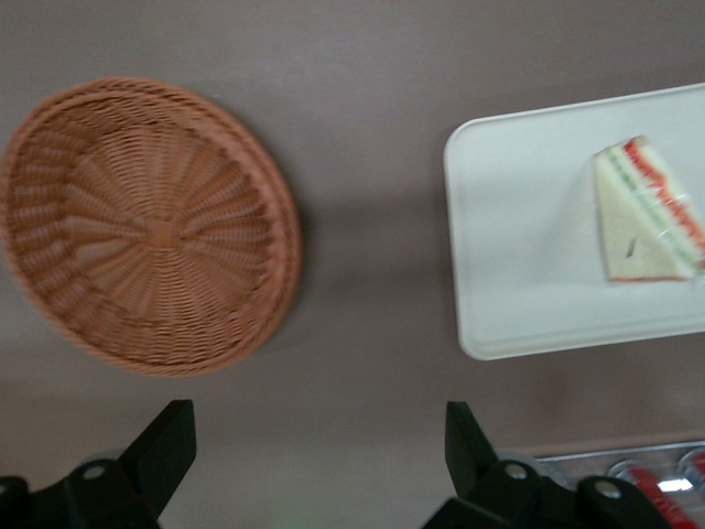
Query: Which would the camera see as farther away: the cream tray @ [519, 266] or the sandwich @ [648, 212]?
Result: The cream tray is further.
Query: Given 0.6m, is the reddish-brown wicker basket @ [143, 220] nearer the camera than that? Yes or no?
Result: Yes
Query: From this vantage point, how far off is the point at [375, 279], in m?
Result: Roughly 0.475m from the viewpoint.
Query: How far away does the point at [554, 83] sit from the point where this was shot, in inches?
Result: 16.1in.
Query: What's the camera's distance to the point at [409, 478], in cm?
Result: 56.5cm from the camera.
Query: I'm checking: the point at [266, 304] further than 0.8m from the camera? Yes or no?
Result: No
